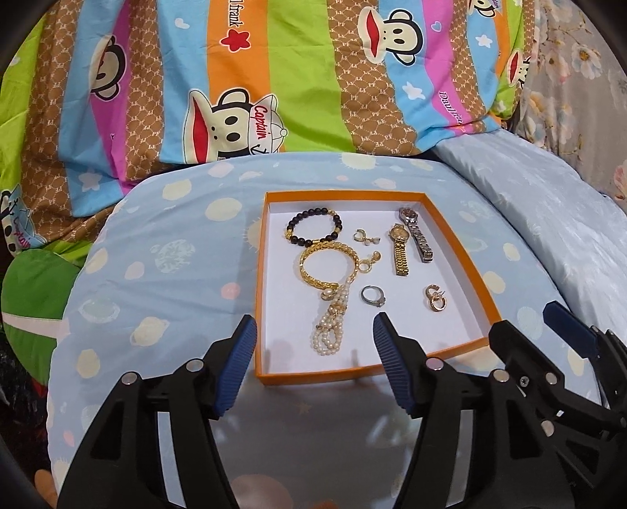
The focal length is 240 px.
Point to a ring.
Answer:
[372, 296]

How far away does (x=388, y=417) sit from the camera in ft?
0.47

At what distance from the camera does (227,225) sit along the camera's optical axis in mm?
277

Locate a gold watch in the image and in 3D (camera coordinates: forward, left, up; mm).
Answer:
(400, 251), at (252, -95, 4)

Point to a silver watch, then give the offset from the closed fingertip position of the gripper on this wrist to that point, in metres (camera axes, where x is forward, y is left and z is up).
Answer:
(416, 234), offset (0.138, -0.124, 0.059)

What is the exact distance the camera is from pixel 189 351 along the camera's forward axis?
0.17 meters

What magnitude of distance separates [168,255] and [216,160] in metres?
0.27

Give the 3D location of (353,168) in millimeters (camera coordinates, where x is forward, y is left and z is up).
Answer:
(382, -68, 144)

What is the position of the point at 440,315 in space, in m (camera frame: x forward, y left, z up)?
(0.200, -0.120, -0.058)

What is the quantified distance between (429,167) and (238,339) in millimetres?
475

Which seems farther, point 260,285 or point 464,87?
point 464,87

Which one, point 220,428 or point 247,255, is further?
point 247,255

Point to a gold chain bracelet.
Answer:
(327,264)

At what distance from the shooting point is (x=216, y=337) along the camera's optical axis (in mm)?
183

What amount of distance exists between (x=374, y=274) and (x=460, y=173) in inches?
13.94

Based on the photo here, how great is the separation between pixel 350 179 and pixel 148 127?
17.84 inches

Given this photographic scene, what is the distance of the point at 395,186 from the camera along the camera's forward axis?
354 mm

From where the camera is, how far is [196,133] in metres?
0.40

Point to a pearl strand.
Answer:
[331, 329]

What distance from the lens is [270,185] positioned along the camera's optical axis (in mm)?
335

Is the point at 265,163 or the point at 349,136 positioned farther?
the point at 349,136

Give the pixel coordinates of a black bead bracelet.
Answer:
[314,227]

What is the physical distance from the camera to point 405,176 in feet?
1.25
